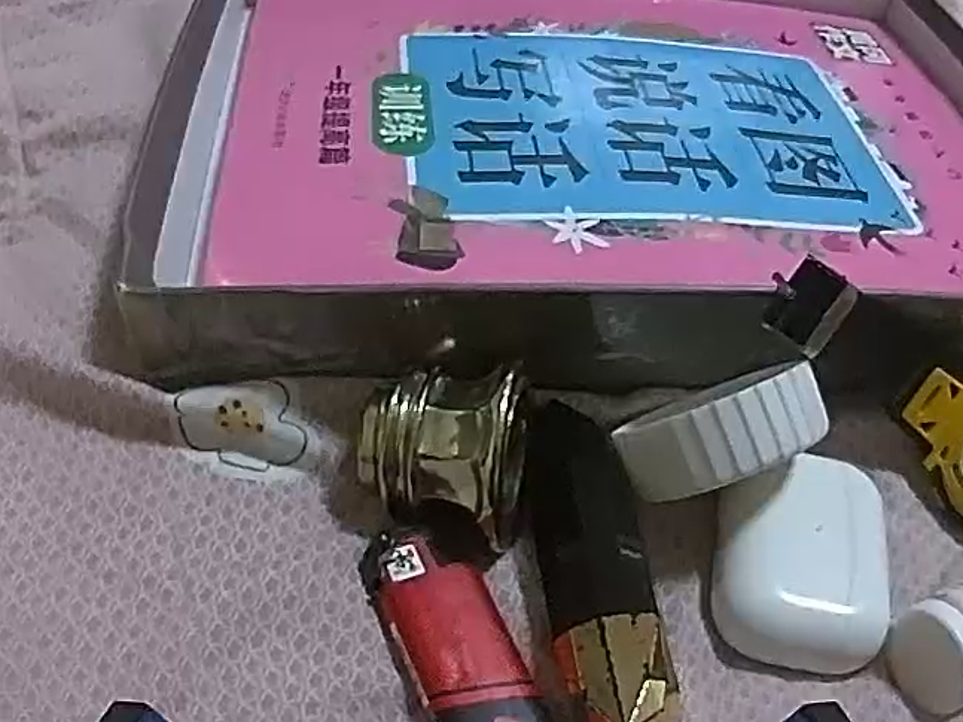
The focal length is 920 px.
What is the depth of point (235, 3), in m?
0.317
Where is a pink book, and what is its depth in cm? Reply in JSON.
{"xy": [605, 149], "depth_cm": 28.2}
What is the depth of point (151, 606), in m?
0.186
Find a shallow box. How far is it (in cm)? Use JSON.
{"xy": [188, 167], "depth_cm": 25.3}
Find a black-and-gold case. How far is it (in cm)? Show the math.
Position in the image: (605, 597)
Endpoints: (543, 599), (650, 574)
Span in the image = √((650 - 543)² + (599 - 574)²) = 110 px
True span ≈ 2.3 cm
Distance from the camera = focal length · true span / span in the image = 920 · 2.3 / 110 = 19.2 cm
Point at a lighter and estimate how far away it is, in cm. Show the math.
Position in the image: (485, 715)
Endpoints: (429, 719), (531, 675)
Span in the image = √((531 - 429)² + (719 - 675)²) = 111 px
True span ≈ 2.3 cm
Distance from the camera = focal length · true span / span in the image = 920 · 2.3 / 111 = 19.1 cm
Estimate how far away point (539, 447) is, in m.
0.218
